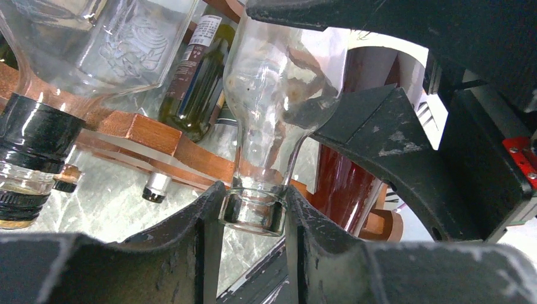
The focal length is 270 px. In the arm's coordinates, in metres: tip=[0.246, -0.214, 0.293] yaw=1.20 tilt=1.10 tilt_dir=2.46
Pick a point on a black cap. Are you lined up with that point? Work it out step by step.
Black cap: pixel (150, 196)
Going straight down, the gripper lands at: (256, 185)
Error right in the image ≈ -0.018 m
Error up in the image ≈ -0.012 m
Image right, in the arm's axes = (cos(yaw), sin(yaw)) = (cos(1.20), sin(1.20)) = (0.362, 0.932)
Image up, in the arm's axes = (-sin(yaw), cos(yaw)) = (-0.932, 0.362)
Move = error right * image right + error up * image up = -0.018 * (0.362, 0.932) + (-0.012) * (-0.932, 0.362) = (0.005, -0.021) m
Target = tip + move = (0.246, -0.214) + (0.005, -0.021) = (0.251, -0.235) m
Length of the move = sqrt(0.005^2 + (-0.021)^2) = 0.022 m
Lined up (within 0.02 m)? 0.022 >= 0.02, so no
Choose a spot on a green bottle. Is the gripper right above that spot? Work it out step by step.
Green bottle: pixel (192, 101)
Going straight down, the gripper lands at: (256, 185)
Error right in the image ≈ 0.022 m, after correcting for the viewing angle (in raw pixels, the point is left of the landing spot)
Error up in the image ≈ 0.109 m
Image right, in the arm's axes = (cos(yaw), sin(yaw)) = (cos(1.20), sin(1.20)) = (0.362, 0.932)
Image up, in the arm's axes = (-sin(yaw), cos(yaw)) = (-0.932, 0.362)
Move = error right * image right + error up * image up = 0.022 * (0.362, 0.932) + 0.109 * (-0.932, 0.362) = (-0.094, 0.060) m
Target = tip + move = (0.246, -0.214) + (-0.094, 0.060) = (0.152, -0.154) m
Length of the move = sqrt((-0.094)^2 + 0.060^2) = 0.112 m
Lined up (within 0.02 m)? 0.112 >= 0.02, so no
